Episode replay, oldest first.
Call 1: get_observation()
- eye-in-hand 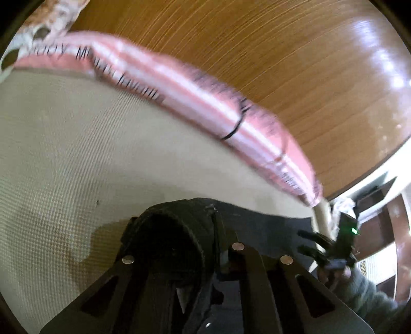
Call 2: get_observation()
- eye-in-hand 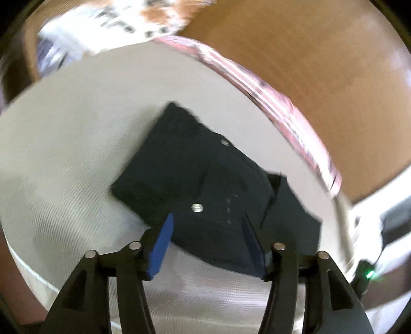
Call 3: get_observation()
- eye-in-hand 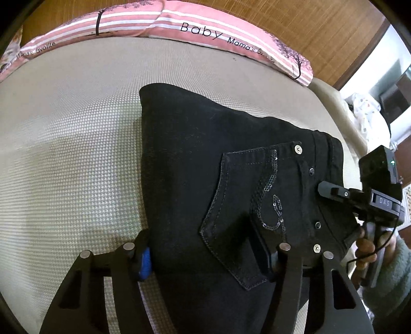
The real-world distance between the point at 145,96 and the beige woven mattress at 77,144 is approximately 8.4 cm.
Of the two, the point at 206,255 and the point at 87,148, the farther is the point at 87,148.
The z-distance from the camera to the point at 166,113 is 11.5 cm.
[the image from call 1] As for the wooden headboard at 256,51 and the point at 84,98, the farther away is the wooden headboard at 256,51.
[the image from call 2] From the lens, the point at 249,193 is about 25.1 cm away.
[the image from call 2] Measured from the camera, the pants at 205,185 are 21.0 cm away.
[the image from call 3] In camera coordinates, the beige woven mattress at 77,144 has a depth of 11.6 cm.
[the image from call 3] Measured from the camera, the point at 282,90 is 32.3 cm away.
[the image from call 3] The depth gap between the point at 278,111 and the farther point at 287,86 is 10.2 cm.
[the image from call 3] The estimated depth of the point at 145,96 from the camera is 12.1 cm.
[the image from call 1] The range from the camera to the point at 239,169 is 30.3 cm.
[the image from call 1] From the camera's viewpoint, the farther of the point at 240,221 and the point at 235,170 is the point at 235,170.
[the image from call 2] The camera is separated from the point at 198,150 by 21.7 cm.
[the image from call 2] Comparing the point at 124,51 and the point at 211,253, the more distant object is the point at 124,51.
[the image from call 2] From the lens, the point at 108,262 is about 6.3 cm away.
